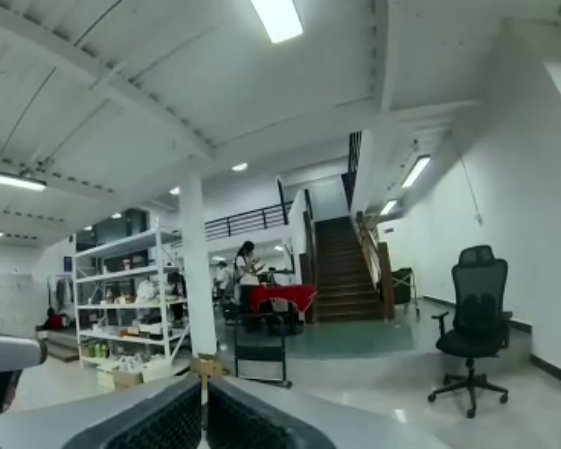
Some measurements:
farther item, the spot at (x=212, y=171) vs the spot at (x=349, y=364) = spot at (x=212, y=171)
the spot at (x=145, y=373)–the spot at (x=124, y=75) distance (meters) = 2.70
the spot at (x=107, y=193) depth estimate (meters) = 3.04
